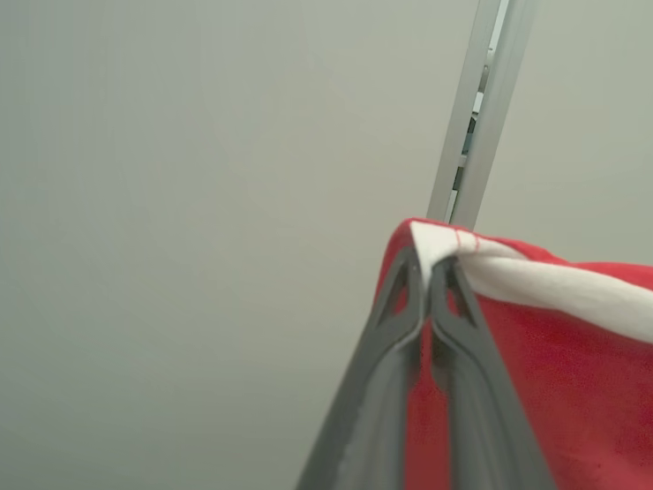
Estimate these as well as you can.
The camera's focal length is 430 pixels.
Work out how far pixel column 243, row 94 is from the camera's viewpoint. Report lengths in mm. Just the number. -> 530
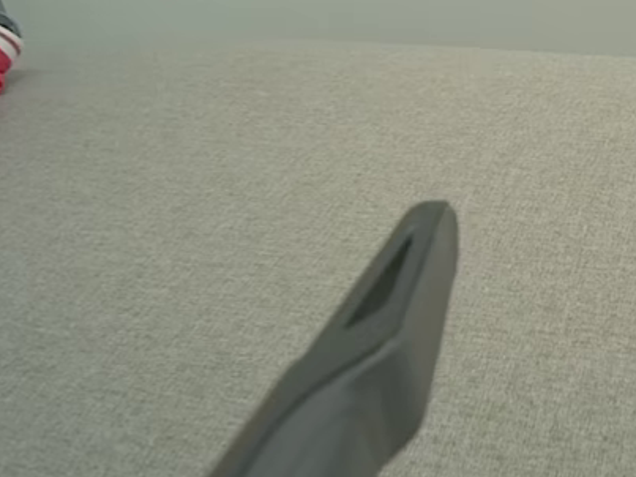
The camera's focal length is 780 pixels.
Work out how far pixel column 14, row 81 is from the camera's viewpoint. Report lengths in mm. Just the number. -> 595
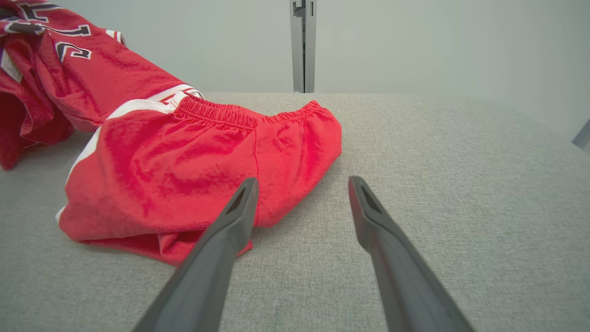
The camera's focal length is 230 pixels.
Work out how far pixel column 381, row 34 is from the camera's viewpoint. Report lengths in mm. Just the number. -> 671
